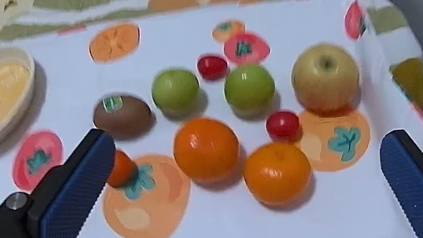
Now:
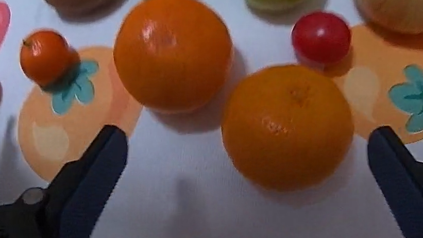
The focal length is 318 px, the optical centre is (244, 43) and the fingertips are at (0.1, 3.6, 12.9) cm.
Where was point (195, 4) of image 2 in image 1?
[214, 121]
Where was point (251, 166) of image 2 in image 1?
[267, 194]
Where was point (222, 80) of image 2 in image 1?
[236, 158]
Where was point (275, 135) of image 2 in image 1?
[275, 176]
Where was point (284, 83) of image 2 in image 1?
[271, 151]
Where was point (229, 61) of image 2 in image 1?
[238, 147]
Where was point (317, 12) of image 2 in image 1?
[277, 111]
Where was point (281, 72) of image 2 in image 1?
[267, 147]
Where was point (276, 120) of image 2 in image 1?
[274, 170]
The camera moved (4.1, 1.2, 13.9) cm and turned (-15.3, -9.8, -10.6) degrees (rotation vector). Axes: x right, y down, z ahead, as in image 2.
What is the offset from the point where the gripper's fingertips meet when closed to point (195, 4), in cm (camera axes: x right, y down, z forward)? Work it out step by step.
Same point in image 1: (214, 121)
Lens distortion: small
Without the rotation = (214, 121) rotated by (15.3, 9.8, 10.6) degrees = (263, 33)
Disparity in x = 263 - 195 = 68 px
Pixels from centre = 263 - 244 = 19 px
Depth = (focal length * move right - pixels from centre * move ahead) / disparity = (318 * 4.1 - 19 * 13.9) / 68 = (1303.8 - 264.1) / 68 = 1039.7 / 68 = 15.3 cm
Right of the camera = (x - centre x) * depth / focal length = (195 - 244) * 15.3 / 318 = -2.4 cm
Down from the camera = (y - centre y) * depth / focal length = (4 - 43) * 15.3 / 318 = -1.9 cm
Offset = (right, down, depth) - fingertips = (-2.4, -1.9, 15.3) - (0.1, 3.6, 12.9) = (-2.5, -5.5, 2.4) cm
If I closed now, would that point be between the fingertips? no
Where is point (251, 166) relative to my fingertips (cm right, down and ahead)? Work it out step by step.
Same point in image 1: (267, 194)
Lens distortion: too large to triangulate
Depth ≈ 12.1 cm
Right of the camera ≈ 0.3 cm
Down from the camera ≈ 5.0 cm
Offset = (right, down, depth) - fingertips = (0.3, 5.0, 12.1) - (0.1, 3.6, 12.9) = (0.2, 1.4, -0.8) cm
If I closed now, would that point be between the fingertips? maybe
